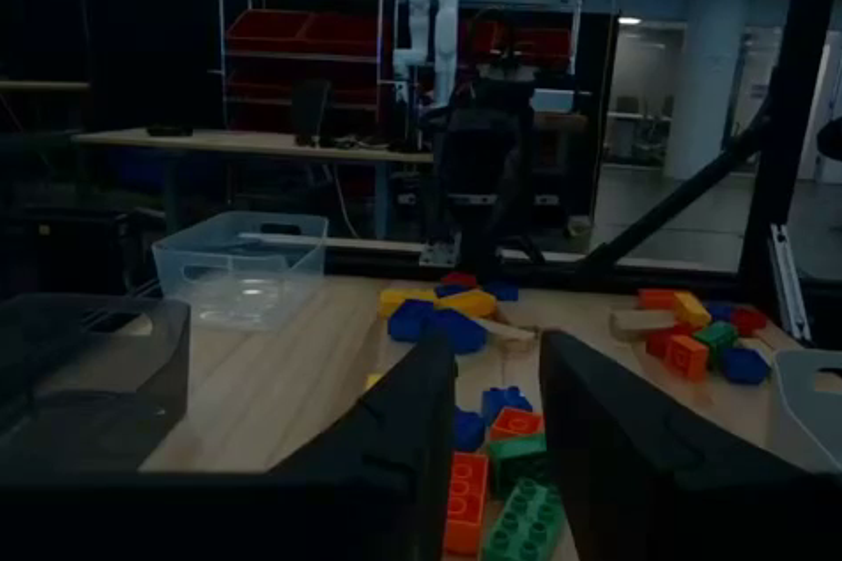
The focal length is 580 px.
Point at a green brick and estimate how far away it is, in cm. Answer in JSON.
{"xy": [520, 542], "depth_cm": 30.8}
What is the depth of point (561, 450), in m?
0.09
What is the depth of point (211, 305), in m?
0.60
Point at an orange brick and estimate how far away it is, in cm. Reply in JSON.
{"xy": [469, 462], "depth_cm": 36.8}
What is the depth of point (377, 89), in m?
2.98
